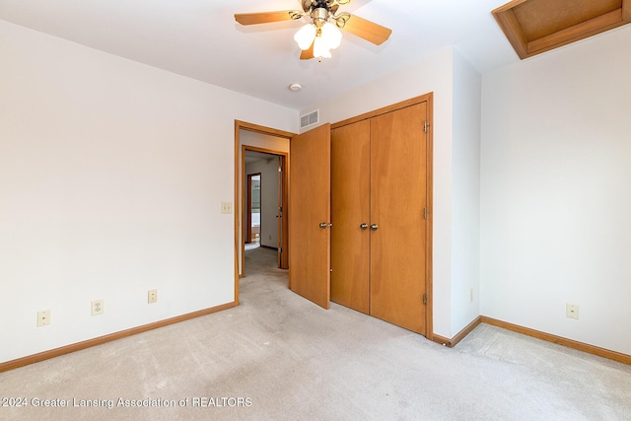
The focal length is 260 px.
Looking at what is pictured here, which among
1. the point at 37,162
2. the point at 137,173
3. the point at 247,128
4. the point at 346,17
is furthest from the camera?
the point at 247,128

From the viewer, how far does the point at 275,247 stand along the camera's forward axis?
267 inches

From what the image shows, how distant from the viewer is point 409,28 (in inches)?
74.0

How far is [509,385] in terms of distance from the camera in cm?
164

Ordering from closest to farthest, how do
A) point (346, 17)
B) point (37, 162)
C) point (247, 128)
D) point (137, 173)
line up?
point (346, 17), point (37, 162), point (137, 173), point (247, 128)

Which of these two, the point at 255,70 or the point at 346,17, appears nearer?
the point at 346,17

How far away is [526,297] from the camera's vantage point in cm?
231

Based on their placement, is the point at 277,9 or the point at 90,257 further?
the point at 90,257

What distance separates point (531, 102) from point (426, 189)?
122cm

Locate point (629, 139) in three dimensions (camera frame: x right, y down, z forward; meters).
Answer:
(2.25, -0.51, 1.87)

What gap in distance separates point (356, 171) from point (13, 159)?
108 inches

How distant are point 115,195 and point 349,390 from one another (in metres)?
2.37

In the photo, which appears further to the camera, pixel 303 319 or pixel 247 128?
pixel 247 128

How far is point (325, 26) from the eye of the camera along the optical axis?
54.7 inches

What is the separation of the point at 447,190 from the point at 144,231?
105 inches

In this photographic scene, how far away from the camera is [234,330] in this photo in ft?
7.79

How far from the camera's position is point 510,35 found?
197 cm

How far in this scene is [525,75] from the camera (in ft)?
7.56

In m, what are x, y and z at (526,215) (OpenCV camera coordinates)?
(1.88, 0.04, 2.31)

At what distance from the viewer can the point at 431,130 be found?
7.20 feet

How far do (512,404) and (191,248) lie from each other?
2745 millimetres

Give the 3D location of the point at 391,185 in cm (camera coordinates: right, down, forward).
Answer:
(72, -23, 247)

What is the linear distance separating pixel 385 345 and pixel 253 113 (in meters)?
2.78
